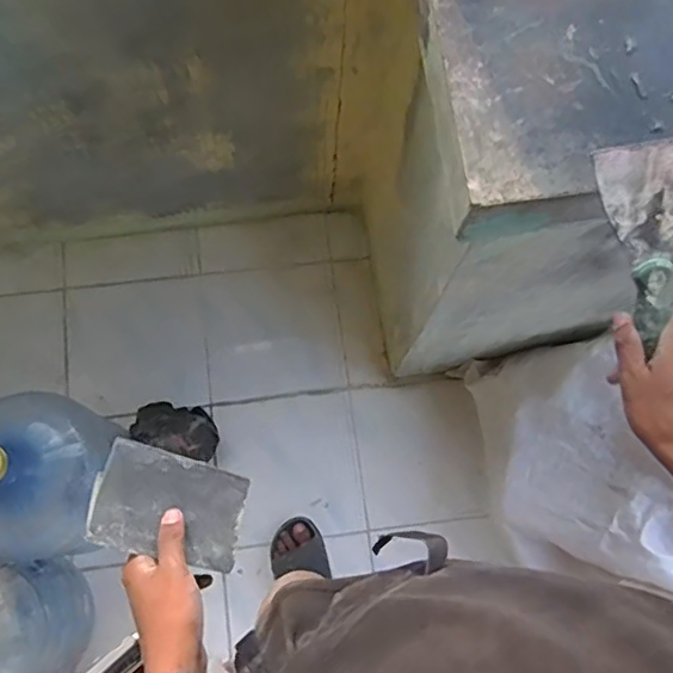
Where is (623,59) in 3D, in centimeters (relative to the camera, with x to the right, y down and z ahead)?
(26.2, -25.3, 61.5)

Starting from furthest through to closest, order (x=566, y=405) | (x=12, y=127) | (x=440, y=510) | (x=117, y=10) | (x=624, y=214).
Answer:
1. (x=440, y=510)
2. (x=566, y=405)
3. (x=12, y=127)
4. (x=117, y=10)
5. (x=624, y=214)

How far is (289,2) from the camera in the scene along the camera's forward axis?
38.29 inches

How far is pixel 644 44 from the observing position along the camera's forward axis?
0.615m

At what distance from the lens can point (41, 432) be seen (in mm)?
1054

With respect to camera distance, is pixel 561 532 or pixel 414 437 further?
pixel 414 437

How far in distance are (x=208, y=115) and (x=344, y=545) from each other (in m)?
0.880

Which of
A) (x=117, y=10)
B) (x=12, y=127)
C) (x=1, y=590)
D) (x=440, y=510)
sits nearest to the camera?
(x=117, y=10)

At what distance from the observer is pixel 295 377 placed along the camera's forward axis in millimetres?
1496

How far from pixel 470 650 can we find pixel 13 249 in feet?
4.822

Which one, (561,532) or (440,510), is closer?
(561,532)

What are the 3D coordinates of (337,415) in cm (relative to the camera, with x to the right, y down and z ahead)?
(0.1, 17.5, 148.4)

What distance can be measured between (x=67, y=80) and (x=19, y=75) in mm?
68

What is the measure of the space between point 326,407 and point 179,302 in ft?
1.290

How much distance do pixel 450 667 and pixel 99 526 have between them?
1.046 feet

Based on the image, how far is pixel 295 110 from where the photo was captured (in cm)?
120.6

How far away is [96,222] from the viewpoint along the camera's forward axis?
58.48 inches

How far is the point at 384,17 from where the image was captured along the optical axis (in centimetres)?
99.8

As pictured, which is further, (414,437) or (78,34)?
(414,437)

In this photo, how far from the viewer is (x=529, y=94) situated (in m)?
0.602

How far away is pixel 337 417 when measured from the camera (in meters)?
1.483

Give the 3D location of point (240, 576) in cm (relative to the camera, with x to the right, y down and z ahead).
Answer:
(-19.5, 48.9, 136.9)

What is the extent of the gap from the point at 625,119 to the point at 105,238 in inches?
48.18
